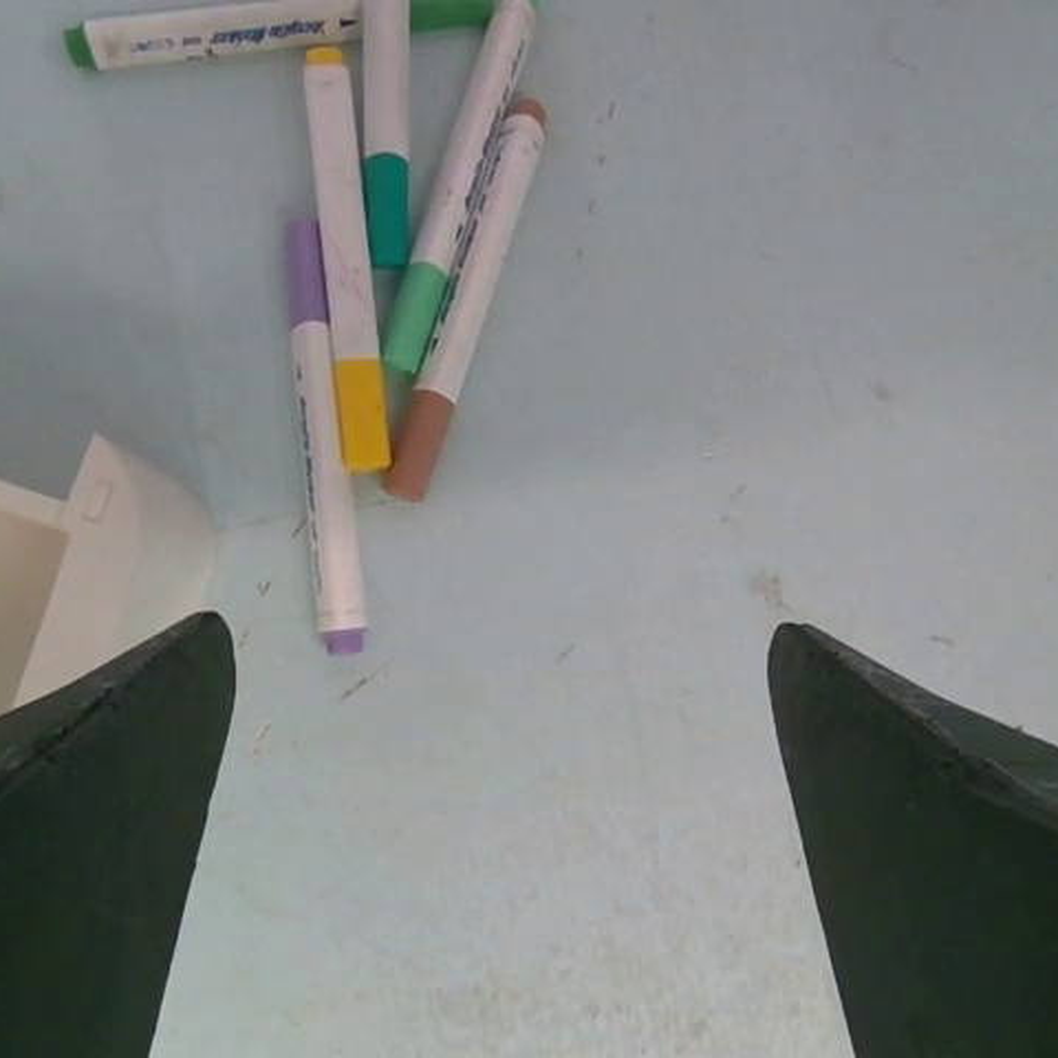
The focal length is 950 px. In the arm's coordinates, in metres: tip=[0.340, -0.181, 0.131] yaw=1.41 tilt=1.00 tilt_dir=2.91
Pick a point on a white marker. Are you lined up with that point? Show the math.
White marker: pixel (327, 78)
Going straight down, the gripper lands at: (453, 646)
Gap right in the image ≈ -0.037 m
Gap up in the image ≈ 0.160 m
Image right, in the arm's axes = (cos(yaw), sin(yaw)) = (cos(1.41), sin(1.41)) = (0.160, 0.987)
Image up, in the arm's axes = (-sin(yaw), cos(yaw)) = (-0.987, 0.160)
Move = gap right × image right + gap up × image up = -0.037 × (0.160, 0.987) + 0.160 × (-0.987, 0.160) = (-0.164, -0.011) m
Goal = tip + move = (0.340, -0.181) + (-0.164, -0.011) = (0.176, -0.192) m
Length of the move = √((-0.164)² + (-0.011)²) = 0.164 m
Lined up (within 0.02 m)? 0.164 ≥ 0.02, so no
